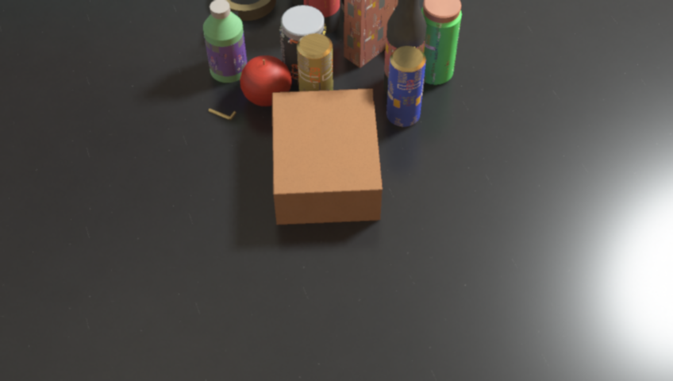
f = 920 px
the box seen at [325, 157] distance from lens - 1.32 m
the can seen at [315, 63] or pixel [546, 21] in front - The can seen at [315, 63]
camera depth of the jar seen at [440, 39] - 1.42 m
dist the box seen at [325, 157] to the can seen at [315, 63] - 0.15 m
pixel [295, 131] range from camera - 1.35 m
